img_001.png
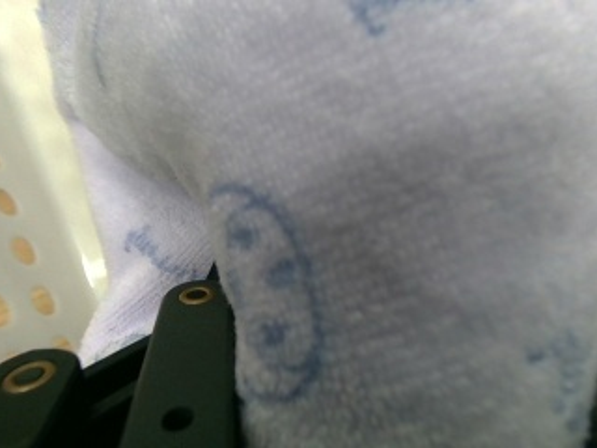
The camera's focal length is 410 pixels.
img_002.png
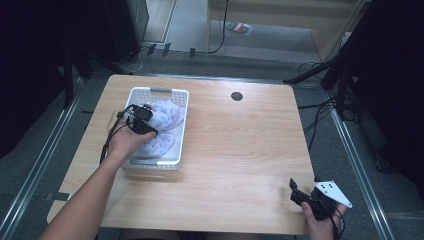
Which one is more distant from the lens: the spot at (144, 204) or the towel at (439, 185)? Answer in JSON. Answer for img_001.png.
{"value": "spot at (144, 204)"}
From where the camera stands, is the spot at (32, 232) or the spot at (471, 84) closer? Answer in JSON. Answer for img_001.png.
{"value": "spot at (471, 84)"}
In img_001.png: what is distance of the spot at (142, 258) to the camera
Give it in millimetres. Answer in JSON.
{"value_mm": 105}
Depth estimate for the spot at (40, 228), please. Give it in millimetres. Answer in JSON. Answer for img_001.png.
{"value_mm": 126}
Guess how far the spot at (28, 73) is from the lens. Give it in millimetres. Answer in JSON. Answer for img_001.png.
{"value_mm": 140}
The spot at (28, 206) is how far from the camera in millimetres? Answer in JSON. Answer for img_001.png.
{"value_mm": 125}
